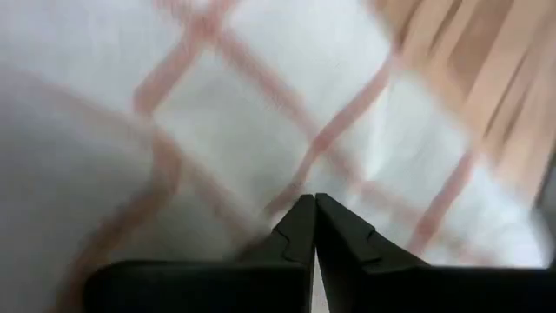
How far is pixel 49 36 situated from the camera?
106mm

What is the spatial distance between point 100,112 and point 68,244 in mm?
55

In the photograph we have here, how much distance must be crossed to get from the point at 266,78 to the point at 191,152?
56mm

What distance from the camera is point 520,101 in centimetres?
30.2

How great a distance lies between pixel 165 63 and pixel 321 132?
93mm

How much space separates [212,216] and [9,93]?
3.62 inches

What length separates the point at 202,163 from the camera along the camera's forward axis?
137mm

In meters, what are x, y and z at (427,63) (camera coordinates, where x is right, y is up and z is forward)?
(0.117, 0.076, 0.221)

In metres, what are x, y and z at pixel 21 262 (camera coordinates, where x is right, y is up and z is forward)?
(-0.097, -0.039, 0.105)

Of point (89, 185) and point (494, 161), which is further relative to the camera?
point (494, 161)

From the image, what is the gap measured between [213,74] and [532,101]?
37.0 cm

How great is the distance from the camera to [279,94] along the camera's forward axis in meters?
0.156

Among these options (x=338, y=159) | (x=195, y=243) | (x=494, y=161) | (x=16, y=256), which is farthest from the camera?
(x=494, y=161)

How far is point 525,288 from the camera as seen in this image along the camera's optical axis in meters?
0.033

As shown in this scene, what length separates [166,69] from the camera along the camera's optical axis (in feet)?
0.417

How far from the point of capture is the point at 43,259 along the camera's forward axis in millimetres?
108

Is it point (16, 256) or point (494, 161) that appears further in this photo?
point (494, 161)

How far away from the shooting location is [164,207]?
129mm

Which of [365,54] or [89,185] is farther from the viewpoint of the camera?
[365,54]

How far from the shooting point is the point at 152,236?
127 millimetres

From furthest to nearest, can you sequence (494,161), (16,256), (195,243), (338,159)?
(494,161)
(338,159)
(195,243)
(16,256)

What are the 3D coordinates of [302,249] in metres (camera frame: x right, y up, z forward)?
(0.005, -0.020, 0.064)

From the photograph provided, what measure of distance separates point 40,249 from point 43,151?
38 mm
